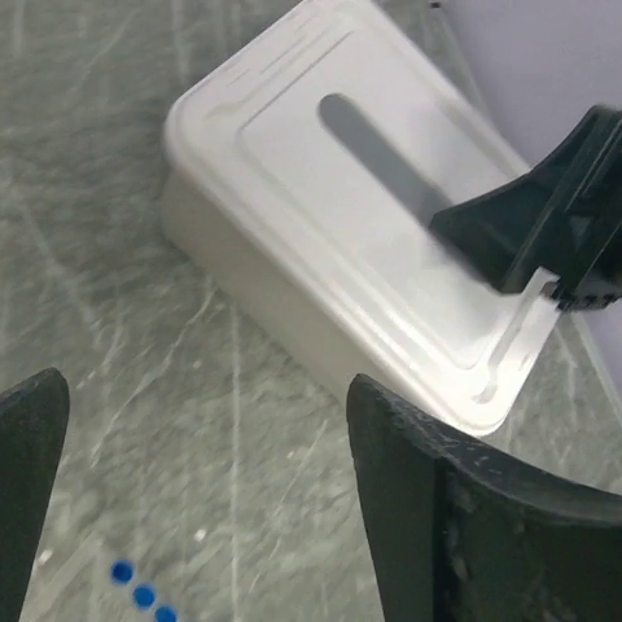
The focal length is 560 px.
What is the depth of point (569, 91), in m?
0.62
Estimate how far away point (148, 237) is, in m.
0.47
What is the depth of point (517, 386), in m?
0.37
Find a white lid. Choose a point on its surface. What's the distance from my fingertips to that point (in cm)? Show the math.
Where the fingertips would meet: pixel (206, 380), depth: about 14.9 cm
White lid: pixel (332, 77), depth: about 37.7 cm
Ahead = object depth - fingertip depth = 37.7 - 14.9 = 22.8 cm
Right of the fingertips: about 7.6 cm
Down from the fingertips: about -17.8 cm
Total distance = sqrt(ahead^2 + right^2 + down^2) = sqrt(22.8^2 + 7.6^2 + (-17.8)^2) = 29.9 cm
